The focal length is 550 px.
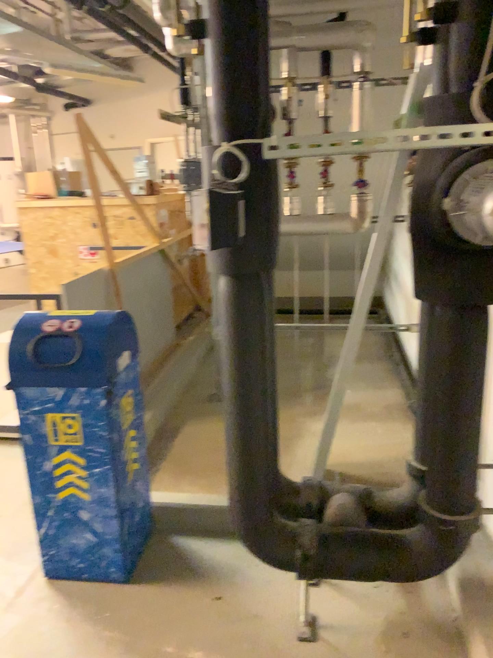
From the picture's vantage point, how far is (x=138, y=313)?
4309 millimetres

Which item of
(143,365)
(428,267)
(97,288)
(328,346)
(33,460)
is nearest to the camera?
(428,267)

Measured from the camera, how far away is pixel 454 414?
163 centimetres

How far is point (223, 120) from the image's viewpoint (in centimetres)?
145

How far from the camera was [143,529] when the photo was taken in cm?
240

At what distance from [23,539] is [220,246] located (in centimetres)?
181

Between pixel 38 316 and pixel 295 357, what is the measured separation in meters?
2.26

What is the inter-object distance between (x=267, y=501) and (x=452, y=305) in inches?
34.3

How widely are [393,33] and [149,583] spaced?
3.14m

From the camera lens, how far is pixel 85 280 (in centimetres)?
360

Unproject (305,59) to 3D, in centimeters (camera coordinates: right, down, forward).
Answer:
(35, -152, 318)

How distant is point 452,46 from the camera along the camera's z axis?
1422 mm

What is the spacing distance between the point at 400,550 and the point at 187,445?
1.72 metres

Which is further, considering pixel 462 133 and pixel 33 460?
pixel 33 460

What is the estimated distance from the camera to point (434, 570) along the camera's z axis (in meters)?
1.77

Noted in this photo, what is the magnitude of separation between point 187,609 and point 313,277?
223 cm

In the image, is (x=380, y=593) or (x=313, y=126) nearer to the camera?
(x=380, y=593)

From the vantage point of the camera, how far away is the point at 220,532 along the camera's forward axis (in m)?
2.46

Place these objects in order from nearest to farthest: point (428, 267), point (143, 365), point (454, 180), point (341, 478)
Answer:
point (454, 180), point (428, 267), point (341, 478), point (143, 365)

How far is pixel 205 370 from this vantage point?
4.43 m

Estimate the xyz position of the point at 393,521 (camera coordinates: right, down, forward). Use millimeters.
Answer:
(528, 715, 1959)

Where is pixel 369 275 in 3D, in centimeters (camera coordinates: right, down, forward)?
(55, -20, 240)

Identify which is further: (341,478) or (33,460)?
(341,478)
